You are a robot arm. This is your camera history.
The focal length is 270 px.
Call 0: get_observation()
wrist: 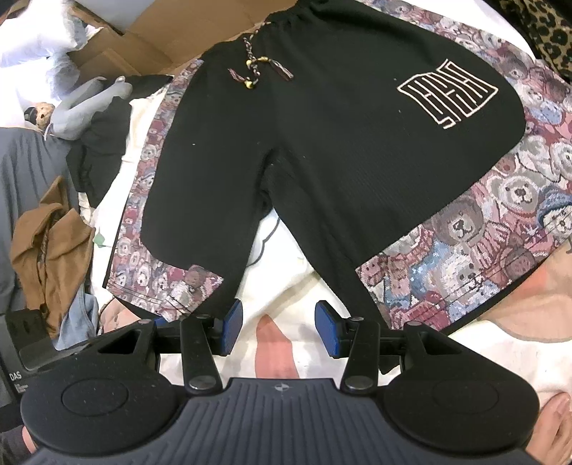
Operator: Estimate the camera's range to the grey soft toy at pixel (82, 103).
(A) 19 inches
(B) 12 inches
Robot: (A) 19 inches
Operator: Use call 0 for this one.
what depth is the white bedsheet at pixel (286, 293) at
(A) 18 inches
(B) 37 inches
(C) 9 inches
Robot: (C) 9 inches
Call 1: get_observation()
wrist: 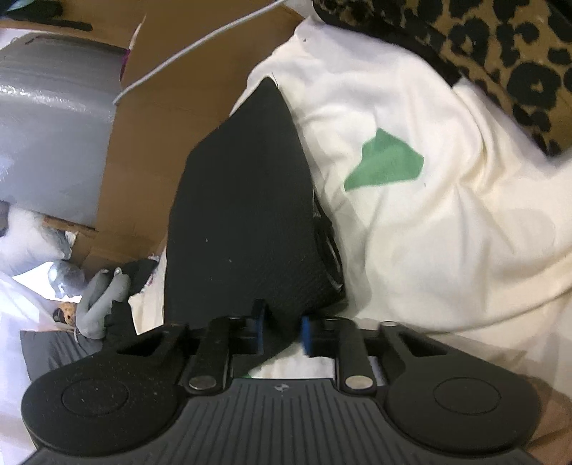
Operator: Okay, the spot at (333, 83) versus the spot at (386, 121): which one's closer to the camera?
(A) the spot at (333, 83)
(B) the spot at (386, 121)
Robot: (B) the spot at (386, 121)
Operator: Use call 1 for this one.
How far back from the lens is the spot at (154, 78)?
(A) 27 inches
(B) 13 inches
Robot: (B) 13 inches
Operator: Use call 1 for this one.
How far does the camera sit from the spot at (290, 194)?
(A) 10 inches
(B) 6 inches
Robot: (B) 6 inches
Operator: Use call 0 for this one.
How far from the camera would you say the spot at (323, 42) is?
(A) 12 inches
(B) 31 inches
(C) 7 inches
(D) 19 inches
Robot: (A) 12 inches
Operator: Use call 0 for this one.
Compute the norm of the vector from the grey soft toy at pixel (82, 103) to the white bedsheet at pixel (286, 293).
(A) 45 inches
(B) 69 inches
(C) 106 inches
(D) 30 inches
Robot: (D) 30 inches
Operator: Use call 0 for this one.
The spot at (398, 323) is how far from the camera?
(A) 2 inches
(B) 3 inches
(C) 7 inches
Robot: (C) 7 inches
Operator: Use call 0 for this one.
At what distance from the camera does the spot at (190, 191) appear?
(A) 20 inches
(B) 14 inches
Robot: (B) 14 inches
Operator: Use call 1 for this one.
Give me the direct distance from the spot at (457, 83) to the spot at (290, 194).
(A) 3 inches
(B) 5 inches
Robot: (B) 5 inches
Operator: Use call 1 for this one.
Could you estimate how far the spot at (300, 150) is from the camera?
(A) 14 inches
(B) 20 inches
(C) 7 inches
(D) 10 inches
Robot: (C) 7 inches
